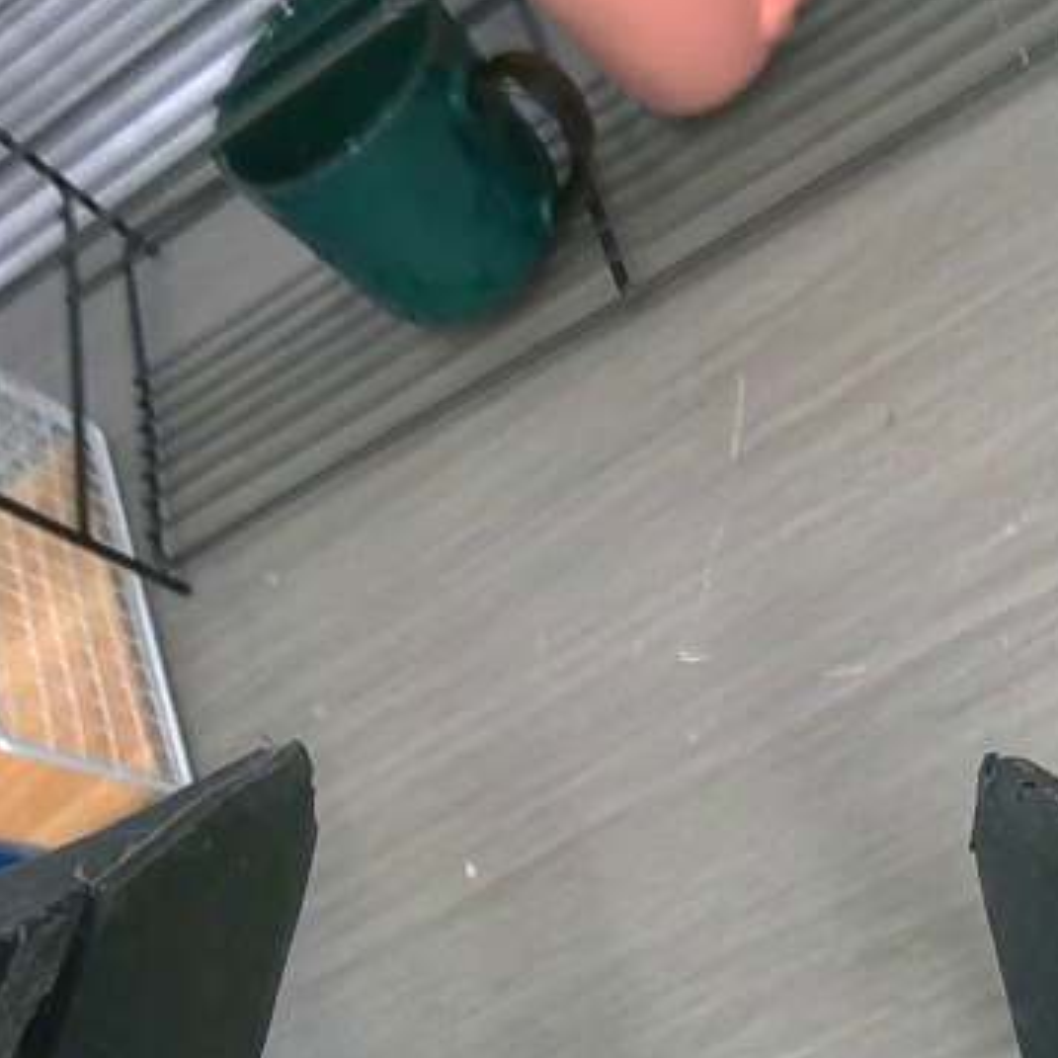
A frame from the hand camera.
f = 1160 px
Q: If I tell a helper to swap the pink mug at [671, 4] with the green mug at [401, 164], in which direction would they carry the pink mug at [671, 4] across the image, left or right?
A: left
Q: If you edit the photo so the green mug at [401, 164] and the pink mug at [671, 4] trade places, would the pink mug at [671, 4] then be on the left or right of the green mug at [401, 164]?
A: left
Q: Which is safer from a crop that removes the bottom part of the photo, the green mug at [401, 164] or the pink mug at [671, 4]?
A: the pink mug
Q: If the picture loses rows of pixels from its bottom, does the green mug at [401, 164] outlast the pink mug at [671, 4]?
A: no
